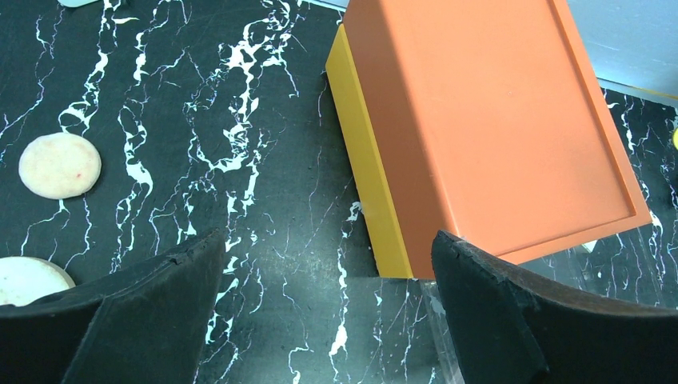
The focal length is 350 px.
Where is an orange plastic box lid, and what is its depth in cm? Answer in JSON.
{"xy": [507, 167], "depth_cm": 23.0}
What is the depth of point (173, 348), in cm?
10.1
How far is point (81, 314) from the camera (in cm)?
6.4
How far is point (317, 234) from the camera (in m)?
0.34
